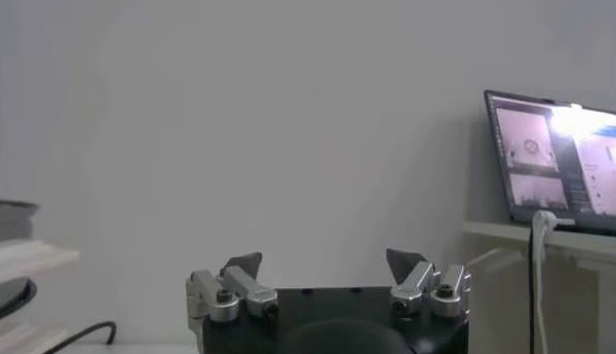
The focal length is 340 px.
> Work out how far the laptop located at column 567, row 160 is from pixel column 166, row 61. Answer in cm. Format: JSON
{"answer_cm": 72.1}
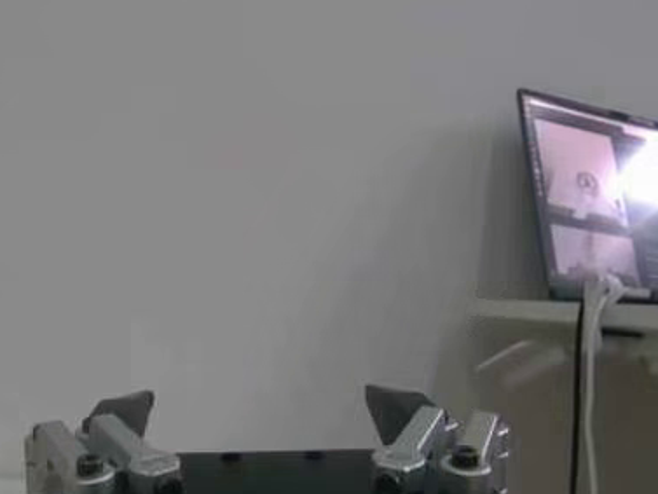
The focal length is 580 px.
> Work out how far pixel column 615, row 273 is from the laptop located at column 653, row 191. Answer in cm. Format: JSON
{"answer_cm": 13.9}
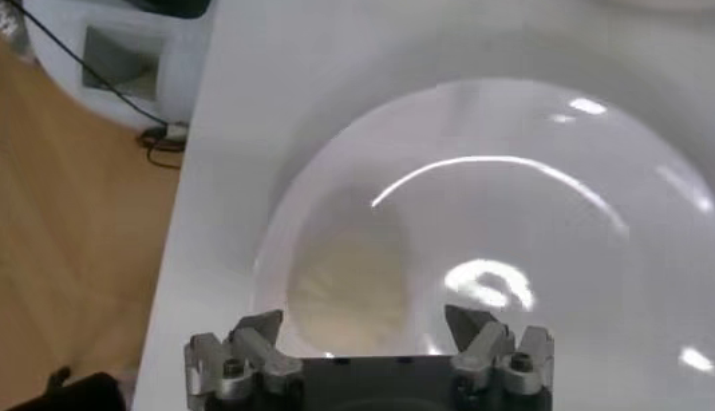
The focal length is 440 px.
> Work out how far the baozi located at column 350, row 277 is from pixel column 11, row 85. Answer in cm. Format: JSON
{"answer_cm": 132.8}
